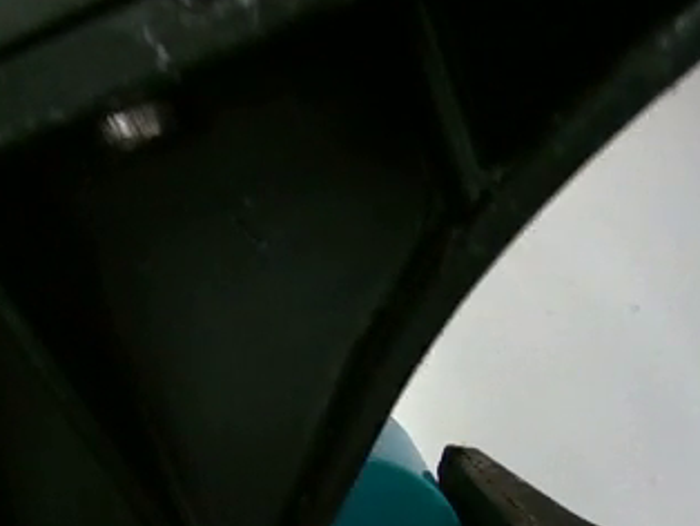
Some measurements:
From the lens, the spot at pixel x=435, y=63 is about 7 cm away.
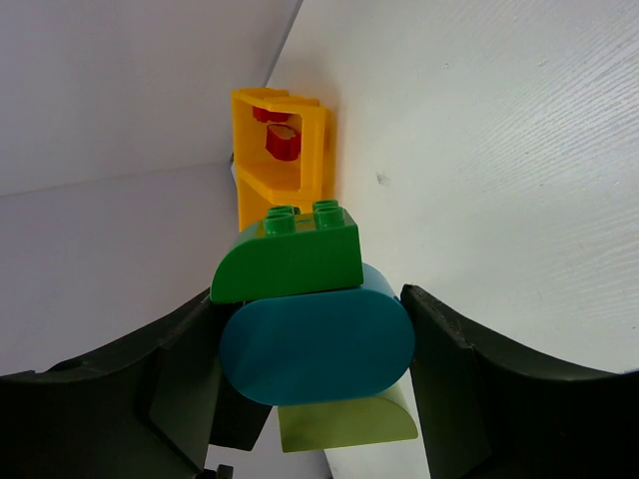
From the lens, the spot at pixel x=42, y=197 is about 78 cm away.
